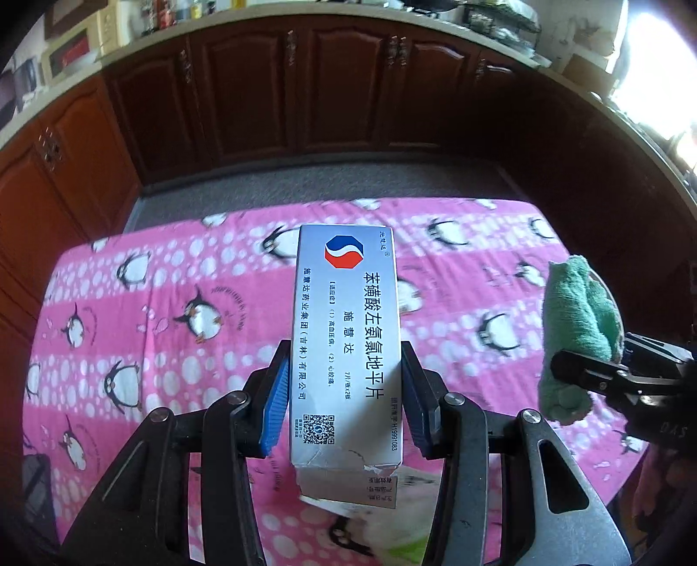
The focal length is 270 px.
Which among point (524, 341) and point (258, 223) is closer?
point (524, 341)

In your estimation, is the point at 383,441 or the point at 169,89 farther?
the point at 169,89

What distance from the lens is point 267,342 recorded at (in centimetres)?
22.1

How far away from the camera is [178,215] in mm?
987

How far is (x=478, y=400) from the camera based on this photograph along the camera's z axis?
0.205 meters

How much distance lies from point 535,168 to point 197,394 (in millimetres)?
1623

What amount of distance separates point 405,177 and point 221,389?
1284 millimetres

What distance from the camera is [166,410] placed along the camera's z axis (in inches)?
2.56

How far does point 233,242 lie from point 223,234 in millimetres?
20

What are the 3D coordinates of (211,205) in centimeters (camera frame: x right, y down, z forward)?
(-58.4, -34.9, 103.5)

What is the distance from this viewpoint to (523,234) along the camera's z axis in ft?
1.074

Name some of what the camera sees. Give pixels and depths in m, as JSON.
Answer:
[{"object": "pink penguin tablecloth", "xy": [131, 348], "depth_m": 0.198}, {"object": "long silver medicine box", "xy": [344, 327], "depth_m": 0.109}]

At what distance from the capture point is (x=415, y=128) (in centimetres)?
111.8

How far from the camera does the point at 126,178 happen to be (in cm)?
82.3

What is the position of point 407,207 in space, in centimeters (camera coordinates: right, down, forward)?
(8.0, -10.0, 32.7)

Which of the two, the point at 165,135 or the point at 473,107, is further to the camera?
the point at 473,107

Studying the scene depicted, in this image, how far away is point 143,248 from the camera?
0.260 m

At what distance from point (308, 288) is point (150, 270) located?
244mm
